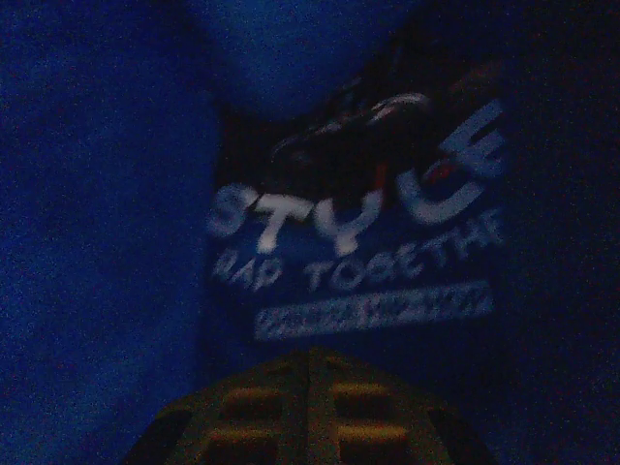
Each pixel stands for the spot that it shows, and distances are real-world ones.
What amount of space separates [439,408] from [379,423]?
0.039 feet

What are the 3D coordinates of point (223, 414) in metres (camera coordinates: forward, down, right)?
(0.066, 0.032, -0.015)

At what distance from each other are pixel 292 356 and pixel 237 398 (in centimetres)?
1.7

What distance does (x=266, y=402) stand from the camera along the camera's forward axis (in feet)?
0.238

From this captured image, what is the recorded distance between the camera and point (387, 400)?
0.230ft

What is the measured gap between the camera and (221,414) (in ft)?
0.213

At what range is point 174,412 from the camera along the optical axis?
63mm

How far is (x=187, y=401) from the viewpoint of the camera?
0.220 ft

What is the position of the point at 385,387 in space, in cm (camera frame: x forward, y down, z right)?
(7.2, 3.0, 1.5)

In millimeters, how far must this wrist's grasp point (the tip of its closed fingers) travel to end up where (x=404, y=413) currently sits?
34

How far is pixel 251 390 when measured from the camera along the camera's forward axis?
0.235 ft

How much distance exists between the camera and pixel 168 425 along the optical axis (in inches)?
2.35

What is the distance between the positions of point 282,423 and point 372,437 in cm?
1.4

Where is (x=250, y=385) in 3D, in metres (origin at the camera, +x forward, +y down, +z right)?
(0.073, 0.030, -0.011)

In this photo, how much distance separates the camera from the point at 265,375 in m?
0.077

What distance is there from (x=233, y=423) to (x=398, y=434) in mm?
26

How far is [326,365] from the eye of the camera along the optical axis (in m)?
0.082

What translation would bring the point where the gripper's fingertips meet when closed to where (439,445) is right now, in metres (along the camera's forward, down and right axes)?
(-0.039, -0.003, 0.018)
